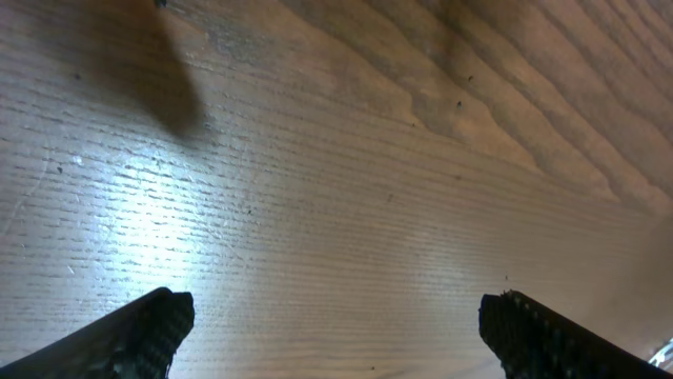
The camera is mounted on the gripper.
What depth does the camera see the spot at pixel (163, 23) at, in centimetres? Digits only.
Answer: 9.7
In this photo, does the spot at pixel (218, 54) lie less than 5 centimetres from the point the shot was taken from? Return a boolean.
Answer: false
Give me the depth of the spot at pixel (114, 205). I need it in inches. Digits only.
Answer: 4.7
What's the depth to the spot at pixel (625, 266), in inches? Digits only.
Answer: 12.5
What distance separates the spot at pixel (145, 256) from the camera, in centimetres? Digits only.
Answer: 13.5
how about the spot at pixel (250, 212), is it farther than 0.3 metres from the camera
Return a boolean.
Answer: false
